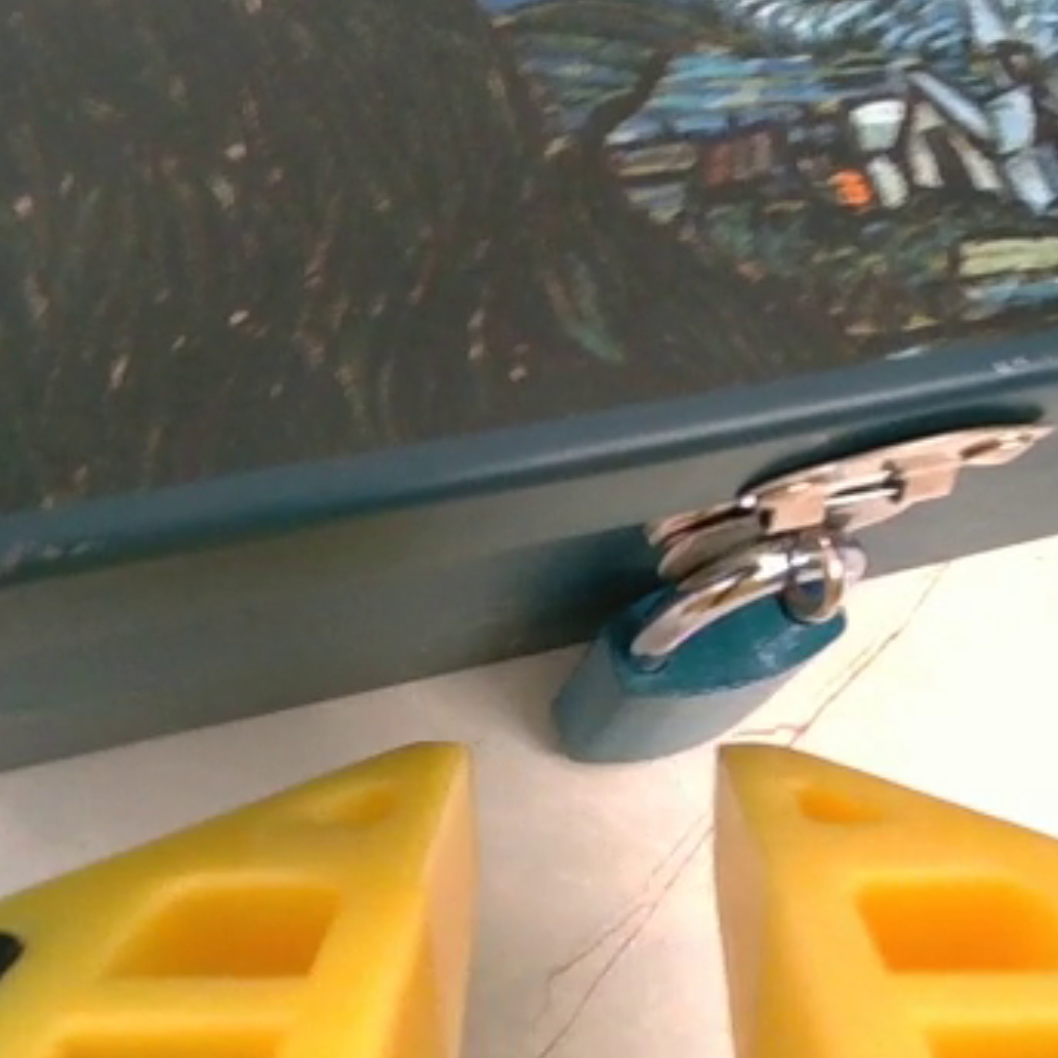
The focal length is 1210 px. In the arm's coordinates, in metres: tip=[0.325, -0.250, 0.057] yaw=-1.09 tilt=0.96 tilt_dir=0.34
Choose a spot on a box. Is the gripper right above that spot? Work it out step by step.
Box: at (389, 72)
Where the gripper would land: (521, 860)
Error right in the picture ≈ -0.019 m
Error up in the picture ≈ 0.037 m
Picture right, in the arm's axes = (cos(yaw), sin(yaw)) = (cos(-1.09), sin(-1.09)) = (0.462, -0.887)
Picture up, in the arm's axes = (-sin(yaw), cos(yaw)) = (0.887, 0.462)
Move = error right × picture right + error up × picture up = -0.019 × (0.462, -0.887) + 0.037 × (0.887, 0.462) = (0.024, 0.034) m
Goal = tip + move = (0.325, -0.250) + (0.024, 0.034) = (0.349, -0.216) m
Distance to move = √(0.024² + 0.034²) = 0.042 m
Lined up (within 0.02 m)? 0.042 ≥ 0.02, so no
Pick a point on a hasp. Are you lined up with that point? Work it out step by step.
Hasp: at (865, 487)
Where the gripper would land: (521, 860)
Error right in the picture ≈ 0.016 m
Error up in the picture ≈ 0.019 m
Picture right, in the arm's axes = (cos(yaw), sin(yaw)) = (cos(-1.09), sin(-1.09)) = (0.462, -0.887)
Picture up, in the arm's axes = (-sin(yaw), cos(yaw)) = (0.887, 0.462)
Move = error right × picture right + error up × picture up = 0.016 × (0.462, -0.887) + 0.019 × (0.887, 0.462) = (0.024, -0.005) m
Goal = tip + move = (0.325, -0.250) + (0.024, -0.005) = (0.349, -0.255) m
Distance to move = √(0.024² + (-0.005)²) = 0.025 m
Lined up (within 0.02 m)? 0.025 ≥ 0.02, so no
